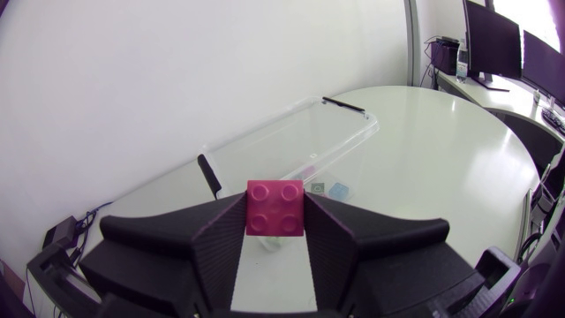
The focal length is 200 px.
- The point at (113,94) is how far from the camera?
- Depth: 44.2 centimeters.
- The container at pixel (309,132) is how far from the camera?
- Depth: 46.4 centimeters.
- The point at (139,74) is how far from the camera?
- Depth: 46.8 centimeters.
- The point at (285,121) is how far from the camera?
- Depth: 42.4 centimeters.
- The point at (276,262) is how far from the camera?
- Depth: 31.3 centimeters.
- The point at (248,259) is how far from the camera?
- Depth: 32.8 centimeters.
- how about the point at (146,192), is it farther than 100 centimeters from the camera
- no
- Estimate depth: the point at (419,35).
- Its depth is about 67.7 centimeters.
